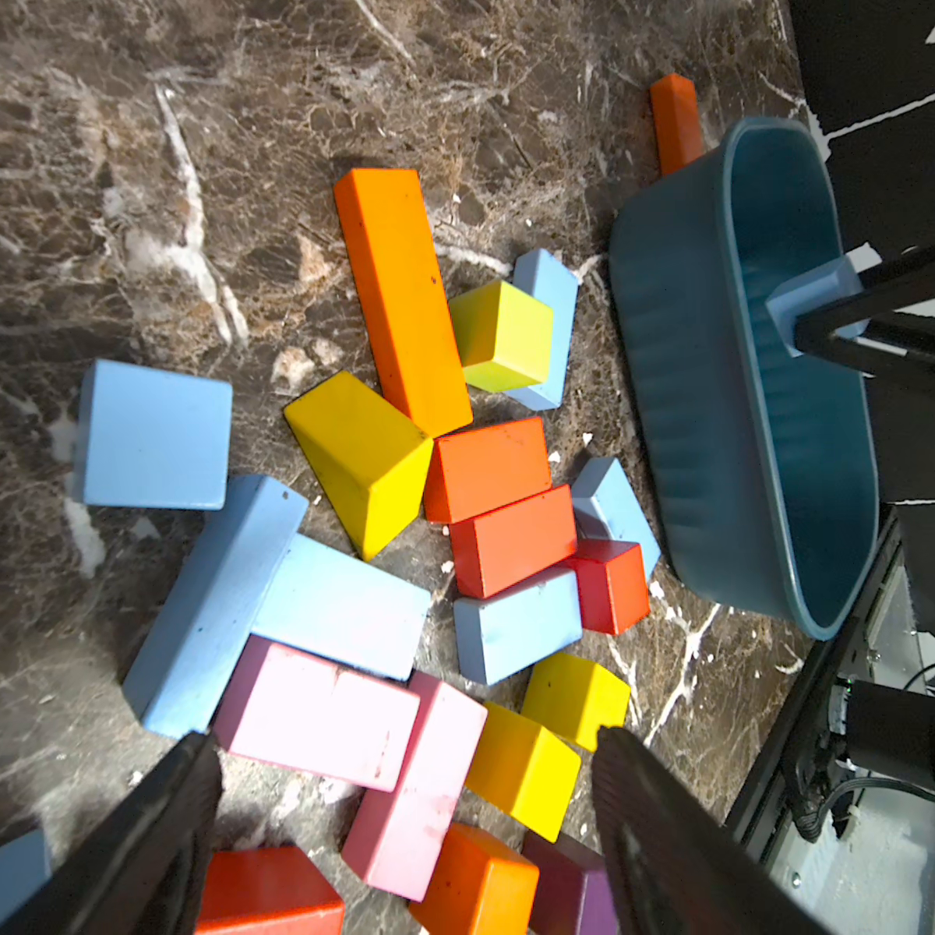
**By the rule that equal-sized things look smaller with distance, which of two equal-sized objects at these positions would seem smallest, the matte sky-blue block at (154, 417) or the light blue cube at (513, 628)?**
The light blue cube

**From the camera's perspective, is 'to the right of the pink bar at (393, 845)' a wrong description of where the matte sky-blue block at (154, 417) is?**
Yes

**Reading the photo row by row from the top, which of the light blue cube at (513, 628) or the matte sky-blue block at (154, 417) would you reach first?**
The matte sky-blue block

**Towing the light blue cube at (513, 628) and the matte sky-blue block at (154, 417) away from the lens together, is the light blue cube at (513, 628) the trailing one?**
No

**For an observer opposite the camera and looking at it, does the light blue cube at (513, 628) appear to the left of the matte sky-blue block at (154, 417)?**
Yes

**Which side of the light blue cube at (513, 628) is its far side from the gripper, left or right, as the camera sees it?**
Right

